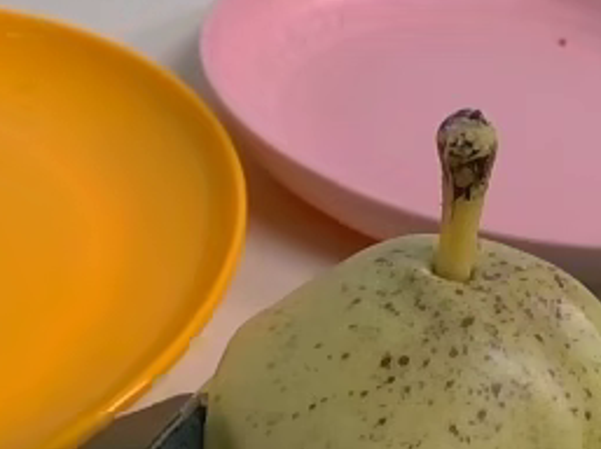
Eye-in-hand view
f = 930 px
(1) Quick one: depth of the surface at [330, 87]? Use m. Return JSON.
Solution: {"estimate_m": 0.289}
(2) Work out how far the surface at [592, 36] is from the camera's viewpoint. Use m. Return JSON.
Solution: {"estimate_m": 0.334}
(3) Compute the norm of the vector from the surface at [595, 101] to the surface at [94, 384]. Use m. Return JSON.
Solution: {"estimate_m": 0.194}
